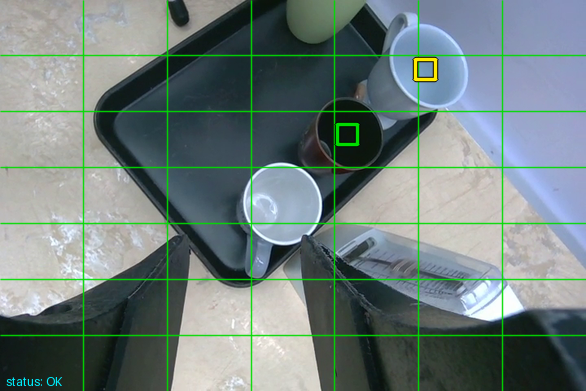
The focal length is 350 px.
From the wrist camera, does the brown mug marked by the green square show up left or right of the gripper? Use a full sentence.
In this image, the brown mug marked by the green square sits on the gripper's right.

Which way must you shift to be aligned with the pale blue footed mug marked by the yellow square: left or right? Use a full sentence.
In the photo, the pale blue footed mug marked by the yellow square is found to the right of the gripper.

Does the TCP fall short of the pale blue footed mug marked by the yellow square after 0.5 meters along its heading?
No

